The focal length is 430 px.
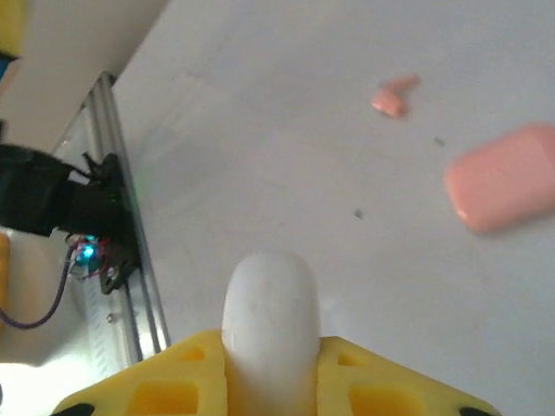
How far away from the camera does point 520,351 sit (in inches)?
8.05

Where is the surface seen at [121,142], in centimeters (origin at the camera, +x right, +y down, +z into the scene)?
(-21.6, -9.1, 58.6)

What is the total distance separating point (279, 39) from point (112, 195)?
0.906 ft

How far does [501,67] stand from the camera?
250 millimetres

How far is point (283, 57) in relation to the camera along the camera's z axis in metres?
0.392

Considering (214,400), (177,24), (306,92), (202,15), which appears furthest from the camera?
(177,24)

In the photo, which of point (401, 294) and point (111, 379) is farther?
point (401, 294)

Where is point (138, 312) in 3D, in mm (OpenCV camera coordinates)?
(-145, 108, 439)

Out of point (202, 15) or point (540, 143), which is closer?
point (540, 143)

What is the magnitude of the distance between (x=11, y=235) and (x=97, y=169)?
14.47 inches

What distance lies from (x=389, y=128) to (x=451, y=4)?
0.301 ft

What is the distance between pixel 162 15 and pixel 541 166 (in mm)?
573

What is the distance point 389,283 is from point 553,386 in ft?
0.309

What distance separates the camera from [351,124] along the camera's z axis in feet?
1.034

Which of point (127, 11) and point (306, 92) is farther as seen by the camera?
point (127, 11)

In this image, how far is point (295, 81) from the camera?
37.1 cm

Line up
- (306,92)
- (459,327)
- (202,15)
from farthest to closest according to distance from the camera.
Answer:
(202,15), (306,92), (459,327)

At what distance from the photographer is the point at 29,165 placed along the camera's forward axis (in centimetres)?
42.4

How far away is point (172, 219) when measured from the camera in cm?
44.3

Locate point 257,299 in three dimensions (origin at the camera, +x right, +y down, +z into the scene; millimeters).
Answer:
(-4, 18, 83)

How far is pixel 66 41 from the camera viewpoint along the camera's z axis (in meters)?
0.656

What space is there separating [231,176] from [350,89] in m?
0.136

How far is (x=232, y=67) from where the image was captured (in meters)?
0.446
